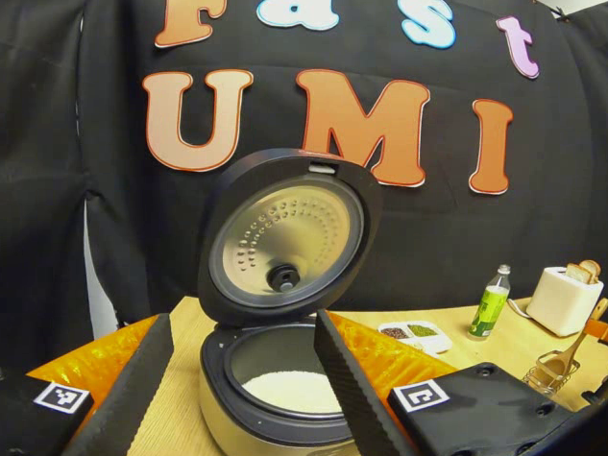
Input: how much deeper in the frame is the spot at pixel <464, 159> than the spot at pixel <242, 284>
Give it in inches. No need to be exact.
Output: 16 inches.
Input: the depth at the spot at pixel <183, 130> in inches? No need to be exact.
Output: 29 inches.
Input: Tell me if the spot at pixel <296, 145> is farther away than the spot at pixel <438, 346>. Return a boolean.
Output: True
Input: what depth is the spot at pixel <202, 84> at
Give it in inches. No need to be exact.
Output: 27 inches.
